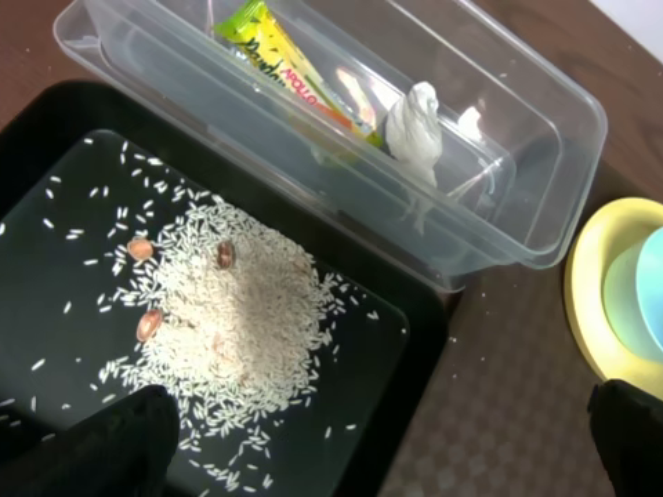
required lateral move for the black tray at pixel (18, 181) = left
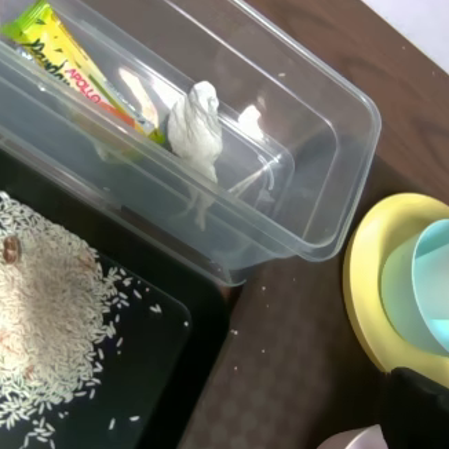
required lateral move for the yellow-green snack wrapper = left
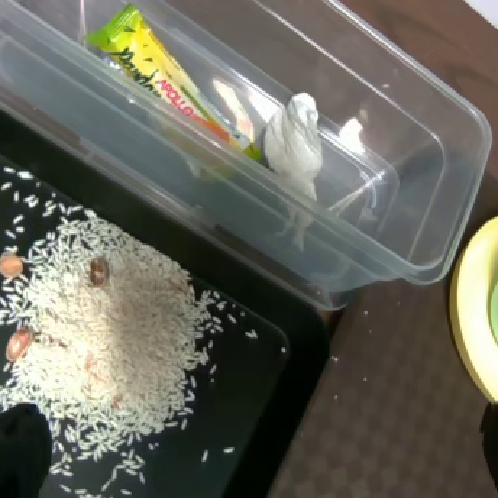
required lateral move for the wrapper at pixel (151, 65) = left
